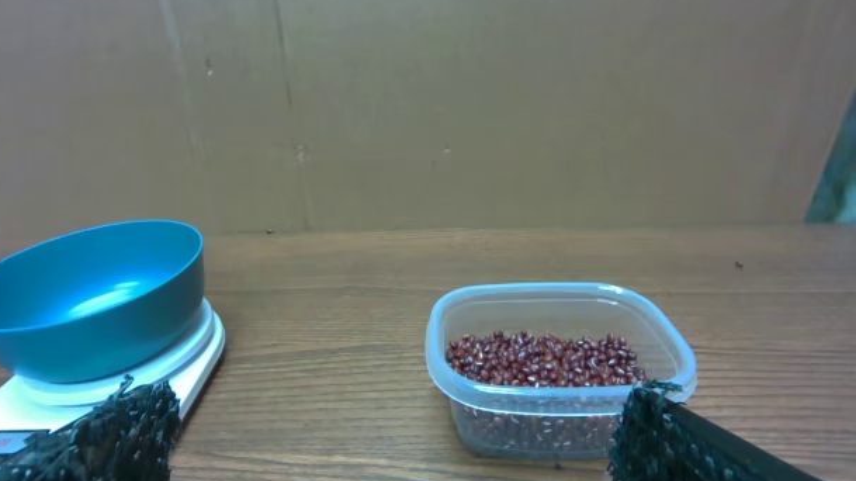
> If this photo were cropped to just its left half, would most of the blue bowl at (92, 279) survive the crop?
Yes
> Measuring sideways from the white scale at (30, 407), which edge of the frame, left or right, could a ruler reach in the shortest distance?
Left
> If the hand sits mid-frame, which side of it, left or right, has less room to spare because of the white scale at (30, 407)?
Left
